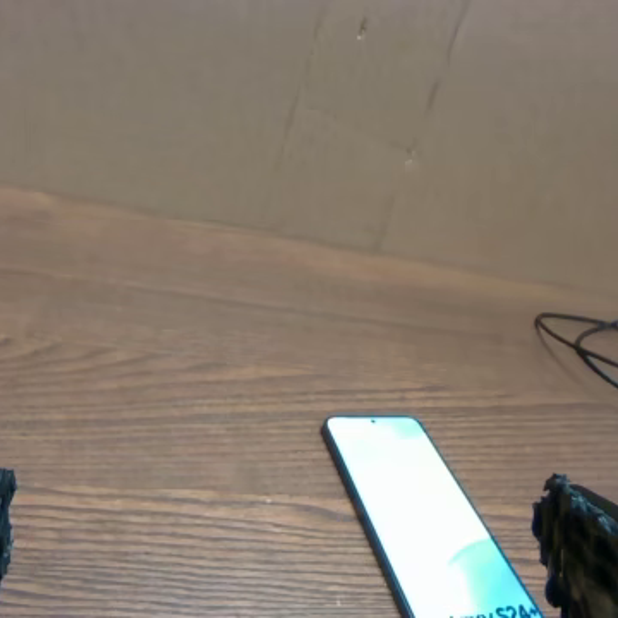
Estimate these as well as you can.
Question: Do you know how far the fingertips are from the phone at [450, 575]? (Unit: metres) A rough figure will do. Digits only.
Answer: 0.24

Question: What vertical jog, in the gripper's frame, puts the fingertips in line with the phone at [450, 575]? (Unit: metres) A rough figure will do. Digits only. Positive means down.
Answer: 0.18

